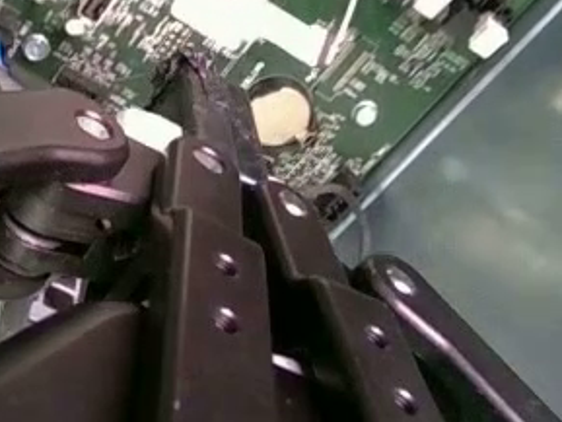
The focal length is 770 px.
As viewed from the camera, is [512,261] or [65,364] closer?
[65,364]

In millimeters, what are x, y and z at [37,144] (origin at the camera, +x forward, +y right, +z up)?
(102, -33, 9)

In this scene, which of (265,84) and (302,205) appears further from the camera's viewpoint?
(265,84)

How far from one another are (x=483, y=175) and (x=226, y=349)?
15.2cm

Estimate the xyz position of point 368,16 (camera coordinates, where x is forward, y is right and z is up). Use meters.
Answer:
(0.227, 0.025, 0.056)

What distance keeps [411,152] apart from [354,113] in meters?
0.02

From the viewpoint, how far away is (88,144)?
0.358ft

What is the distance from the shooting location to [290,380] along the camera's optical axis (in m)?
0.10

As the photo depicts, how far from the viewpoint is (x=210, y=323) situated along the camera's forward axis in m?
0.09

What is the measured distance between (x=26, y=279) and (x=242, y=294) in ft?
0.12

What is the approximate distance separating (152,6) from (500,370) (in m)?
0.14

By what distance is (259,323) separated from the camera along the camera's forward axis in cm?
9.2

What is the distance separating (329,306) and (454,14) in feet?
0.43

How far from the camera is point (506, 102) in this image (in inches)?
8.94

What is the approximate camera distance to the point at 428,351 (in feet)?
0.40

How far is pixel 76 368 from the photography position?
3.10 inches

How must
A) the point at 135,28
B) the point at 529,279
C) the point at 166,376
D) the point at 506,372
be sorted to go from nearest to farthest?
the point at 166,376, the point at 506,372, the point at 529,279, the point at 135,28

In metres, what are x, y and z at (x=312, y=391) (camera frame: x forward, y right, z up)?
(0.099, 0.003, -0.022)

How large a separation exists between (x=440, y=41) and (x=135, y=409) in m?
0.18

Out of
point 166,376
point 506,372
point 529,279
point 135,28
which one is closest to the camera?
point 166,376

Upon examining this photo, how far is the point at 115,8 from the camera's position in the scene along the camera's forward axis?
0.21 meters

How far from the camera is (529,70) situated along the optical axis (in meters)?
0.23
